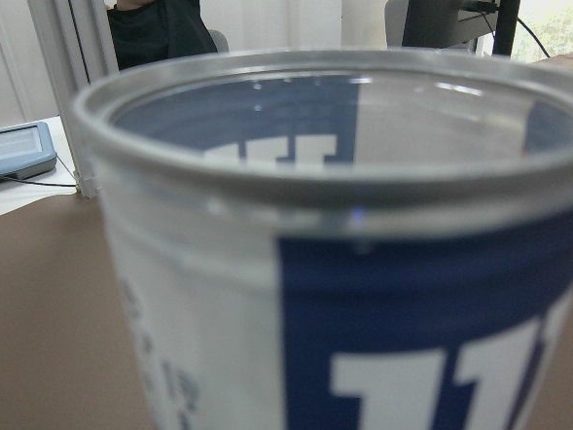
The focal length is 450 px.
* **camera-to-spot at (448,427) distance:** 14.5 cm
* **the spot at (461,208) range from camera:** 13.1 cm
* **est. distance the spot at (448,427) to the spot at (202,165):** 11.3 cm
* **distance from camera to the spot at (30,367):** 29.4 cm
* **measured depth of the spot at (345,213):** 11.6 cm
* **the spot at (30,367) → the spot at (461,208) length:** 29.1 cm
* **farther of the spot at (98,111) and the spot at (440,290):** The spot at (98,111)
* **the spot at (202,165) z distance from camera:** 12.0 cm
